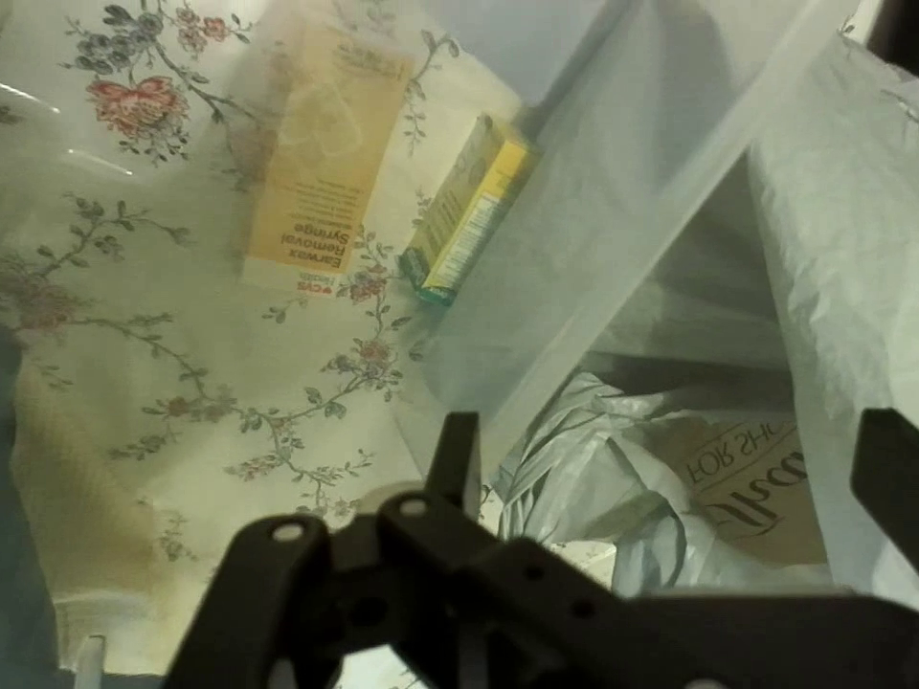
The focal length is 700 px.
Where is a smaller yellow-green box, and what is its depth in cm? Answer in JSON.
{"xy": [495, 161], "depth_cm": 37.4}
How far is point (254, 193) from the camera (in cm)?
36.9
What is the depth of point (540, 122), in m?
0.406
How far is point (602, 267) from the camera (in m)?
0.149
